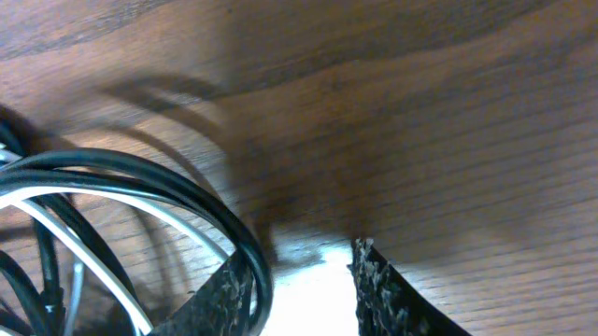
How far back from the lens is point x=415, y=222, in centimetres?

About 9.1 cm.

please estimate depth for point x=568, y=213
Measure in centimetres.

Depth: 8.5 cm.

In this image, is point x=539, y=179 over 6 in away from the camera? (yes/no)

no

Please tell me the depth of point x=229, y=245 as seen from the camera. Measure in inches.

Depth: 4.0 in.

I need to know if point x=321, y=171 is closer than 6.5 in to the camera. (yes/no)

yes

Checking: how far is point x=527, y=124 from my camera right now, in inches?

About 3.1 in.

